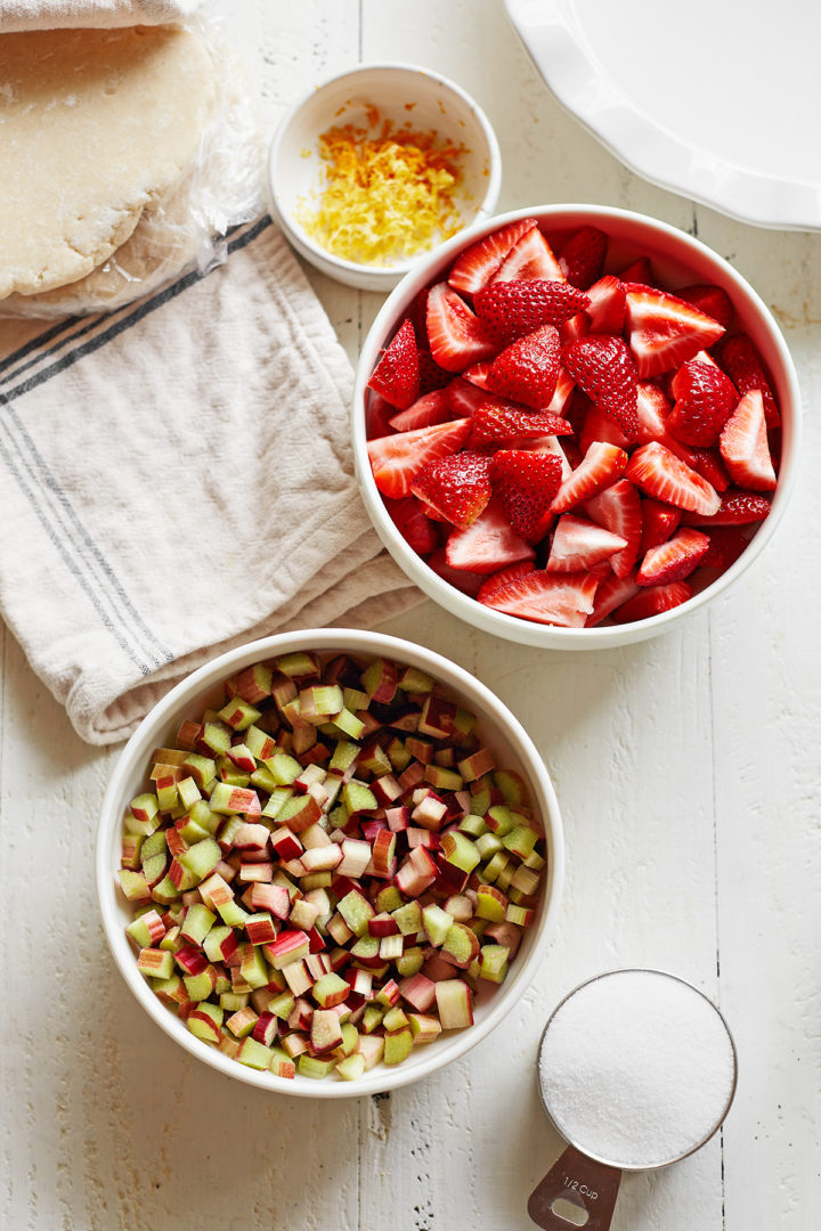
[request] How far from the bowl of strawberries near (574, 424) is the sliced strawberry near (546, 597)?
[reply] 7 centimetres
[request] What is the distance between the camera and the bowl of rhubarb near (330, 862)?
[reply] 63 centimetres
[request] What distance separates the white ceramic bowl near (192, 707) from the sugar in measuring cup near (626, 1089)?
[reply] 23 centimetres
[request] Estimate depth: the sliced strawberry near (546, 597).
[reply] 64 centimetres
